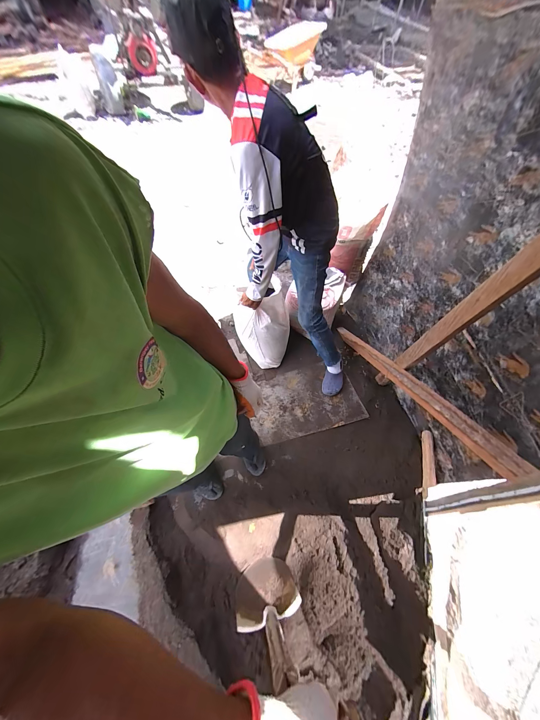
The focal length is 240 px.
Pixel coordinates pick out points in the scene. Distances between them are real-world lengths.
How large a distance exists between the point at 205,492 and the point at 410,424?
3.629 feet

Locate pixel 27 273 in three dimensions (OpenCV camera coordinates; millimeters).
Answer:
(-149, -54, 150)

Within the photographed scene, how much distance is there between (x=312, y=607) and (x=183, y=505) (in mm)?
680

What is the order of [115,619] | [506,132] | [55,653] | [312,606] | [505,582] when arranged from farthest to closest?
[505,582]
[312,606]
[506,132]
[115,619]
[55,653]

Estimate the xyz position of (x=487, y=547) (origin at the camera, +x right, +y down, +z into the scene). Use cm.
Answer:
(103.1, 88.8, 114.7)

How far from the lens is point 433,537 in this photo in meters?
0.913

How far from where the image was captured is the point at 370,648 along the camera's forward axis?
31.77 inches

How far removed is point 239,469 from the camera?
1.221 m

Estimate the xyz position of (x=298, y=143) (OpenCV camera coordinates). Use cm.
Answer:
(8.0, -61.1, 68.2)

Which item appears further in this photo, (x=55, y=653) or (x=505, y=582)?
(x=505, y=582)

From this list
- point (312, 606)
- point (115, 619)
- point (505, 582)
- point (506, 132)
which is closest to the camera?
point (115, 619)

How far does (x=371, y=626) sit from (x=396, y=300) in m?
1.366

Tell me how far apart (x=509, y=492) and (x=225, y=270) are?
2.097 m

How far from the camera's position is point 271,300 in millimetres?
1184

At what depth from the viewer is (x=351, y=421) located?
1.321m

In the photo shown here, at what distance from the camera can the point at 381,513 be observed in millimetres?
1097

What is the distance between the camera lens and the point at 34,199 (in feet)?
0.480

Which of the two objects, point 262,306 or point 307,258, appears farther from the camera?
point 262,306

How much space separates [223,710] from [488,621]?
1.424m

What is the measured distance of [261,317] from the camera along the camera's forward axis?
1.198m

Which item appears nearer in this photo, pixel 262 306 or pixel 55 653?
pixel 55 653

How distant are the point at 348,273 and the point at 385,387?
28.84 inches

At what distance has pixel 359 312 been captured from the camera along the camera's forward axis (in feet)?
5.452
